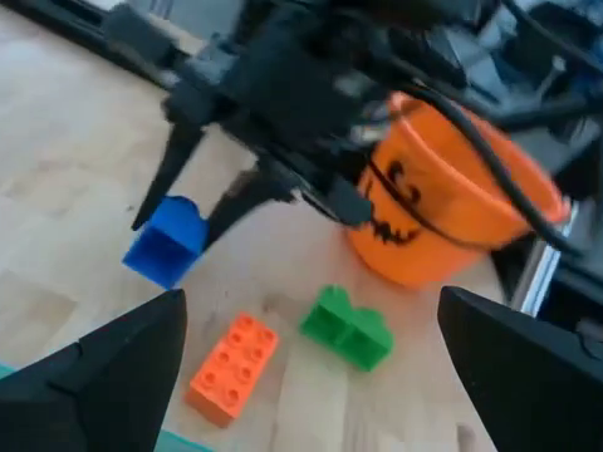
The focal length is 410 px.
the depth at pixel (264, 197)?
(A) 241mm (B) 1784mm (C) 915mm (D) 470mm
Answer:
A
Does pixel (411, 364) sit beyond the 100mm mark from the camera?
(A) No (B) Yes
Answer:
B
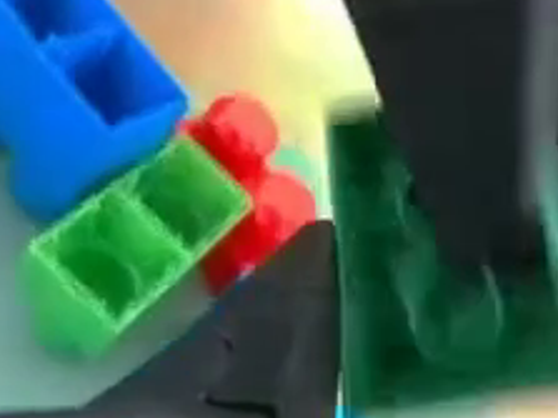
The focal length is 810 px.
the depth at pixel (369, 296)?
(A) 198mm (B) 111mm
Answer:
B
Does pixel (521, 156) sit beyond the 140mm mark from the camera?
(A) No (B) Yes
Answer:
A
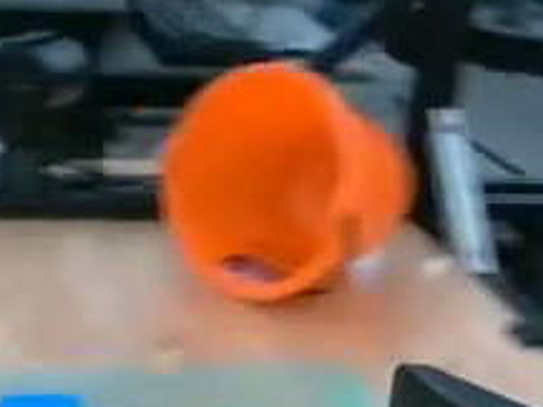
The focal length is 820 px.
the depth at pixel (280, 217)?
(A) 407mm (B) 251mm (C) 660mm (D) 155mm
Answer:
C
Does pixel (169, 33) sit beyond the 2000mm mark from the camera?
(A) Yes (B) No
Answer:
B
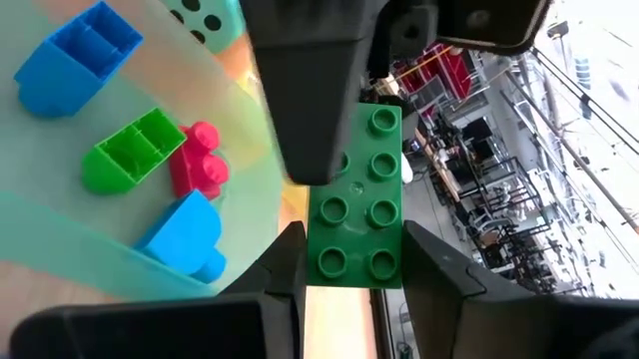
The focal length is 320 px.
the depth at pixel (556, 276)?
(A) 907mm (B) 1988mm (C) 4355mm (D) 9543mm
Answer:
C
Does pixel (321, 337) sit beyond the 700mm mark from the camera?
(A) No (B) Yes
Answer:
A
